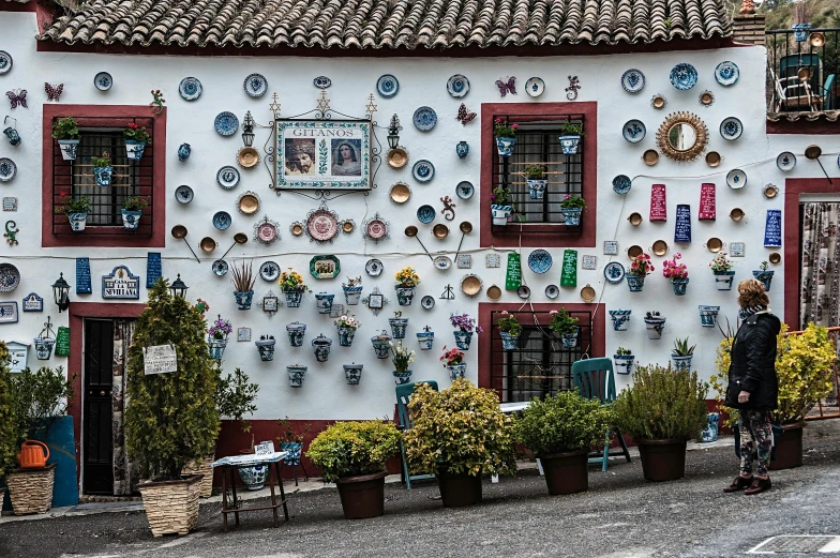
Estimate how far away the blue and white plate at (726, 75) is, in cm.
1337.5
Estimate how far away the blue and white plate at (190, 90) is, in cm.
1398.4
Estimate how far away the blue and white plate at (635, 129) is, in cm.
1359.4
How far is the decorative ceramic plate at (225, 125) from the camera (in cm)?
1398.4
